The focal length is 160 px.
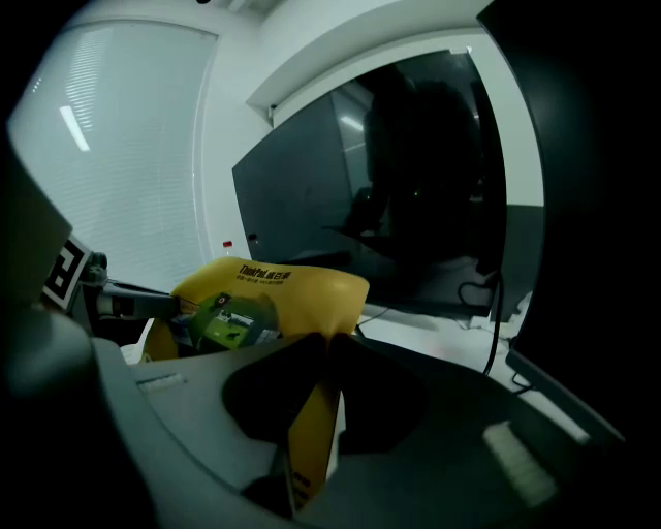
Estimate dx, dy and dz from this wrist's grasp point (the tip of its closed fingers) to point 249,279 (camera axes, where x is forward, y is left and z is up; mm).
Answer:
(76, 95, 28)

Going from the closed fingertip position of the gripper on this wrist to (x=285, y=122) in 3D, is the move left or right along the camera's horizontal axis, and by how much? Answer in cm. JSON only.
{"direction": "left", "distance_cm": 8.2}

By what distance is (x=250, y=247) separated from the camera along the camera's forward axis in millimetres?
485

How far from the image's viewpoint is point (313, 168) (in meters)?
0.25

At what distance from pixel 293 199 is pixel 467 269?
1.022 feet

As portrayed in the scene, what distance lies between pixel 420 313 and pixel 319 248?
289 millimetres

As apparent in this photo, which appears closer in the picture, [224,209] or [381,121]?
[381,121]

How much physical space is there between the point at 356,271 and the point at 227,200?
27.77 inches

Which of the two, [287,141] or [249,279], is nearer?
[249,279]

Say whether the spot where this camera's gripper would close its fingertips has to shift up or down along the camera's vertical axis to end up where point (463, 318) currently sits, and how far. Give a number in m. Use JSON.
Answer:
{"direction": "down", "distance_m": 0.078}

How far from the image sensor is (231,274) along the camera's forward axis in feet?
0.63

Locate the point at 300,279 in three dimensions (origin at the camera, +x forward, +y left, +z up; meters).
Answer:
(0.155, 0.031, -0.020)

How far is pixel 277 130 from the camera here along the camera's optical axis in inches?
10.31

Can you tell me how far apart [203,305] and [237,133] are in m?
0.89

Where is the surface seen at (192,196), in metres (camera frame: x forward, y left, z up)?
(0.520, 0.600, 0.274)

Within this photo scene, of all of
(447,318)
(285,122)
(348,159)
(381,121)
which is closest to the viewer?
(381,121)

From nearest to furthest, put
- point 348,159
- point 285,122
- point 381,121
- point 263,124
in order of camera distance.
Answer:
point 381,121 < point 348,159 < point 285,122 < point 263,124

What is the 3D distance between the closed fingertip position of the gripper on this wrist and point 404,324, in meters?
0.29

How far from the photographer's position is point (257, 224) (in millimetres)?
410

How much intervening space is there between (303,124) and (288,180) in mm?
109

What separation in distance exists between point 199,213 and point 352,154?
0.69 metres

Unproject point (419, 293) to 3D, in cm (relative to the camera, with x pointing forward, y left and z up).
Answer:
(21.2, -13.3, -5.1)

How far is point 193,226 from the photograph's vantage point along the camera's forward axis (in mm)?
542

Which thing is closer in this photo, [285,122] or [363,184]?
[363,184]

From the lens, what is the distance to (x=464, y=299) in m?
0.17

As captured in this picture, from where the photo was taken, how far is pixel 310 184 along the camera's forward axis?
261 mm

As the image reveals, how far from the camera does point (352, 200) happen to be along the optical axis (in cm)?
22.6
